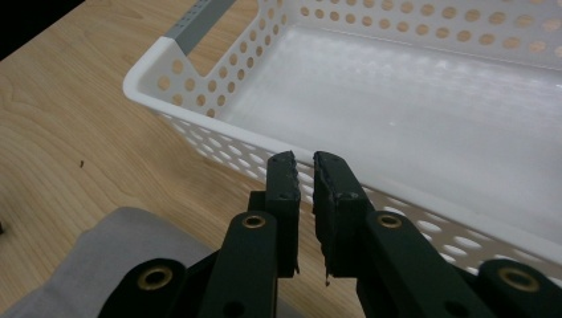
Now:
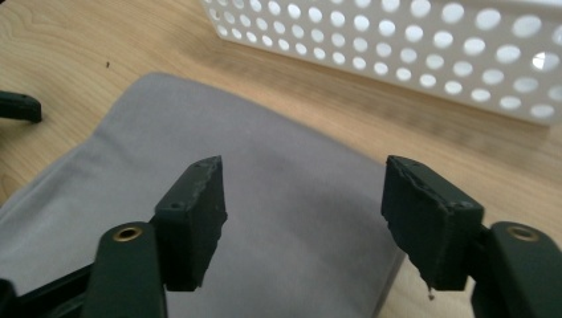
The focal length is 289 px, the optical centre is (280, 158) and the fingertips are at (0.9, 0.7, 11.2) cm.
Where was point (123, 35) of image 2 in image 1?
[102, 125]
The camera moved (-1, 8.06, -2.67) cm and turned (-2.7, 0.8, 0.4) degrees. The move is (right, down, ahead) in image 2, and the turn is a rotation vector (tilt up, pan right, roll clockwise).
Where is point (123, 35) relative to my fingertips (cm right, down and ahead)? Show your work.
In image 1: (102, 125)
Lens distortion: small
Without the rotation = (102, 125) rotated by (2.7, -0.8, -0.4) degrees = (95, 112)
Disparity in y = 112 - 35 = 77 px
Pixels from centre = 112 - 158 = -46 px
Depth = (focal length * move down - pixels from centre * move ahead) / disparity = (289 * 8.06 - (-46) * (-2.67)) / 77 = (2329.34 - 122.82) / 77 = 2206.52 / 77 = 28.7 cm
Right of the camera ~ -15.7 cm
Down from the camera ~ -12.4 cm
From the fingertips = (right, down, depth) - fingertips = (-15.7, -12.4, 28.7) - (0.9, 0.7, 11.2) = (-16.6, -13.1, 17.5) cm
Would closing now pinch that exact spot? no
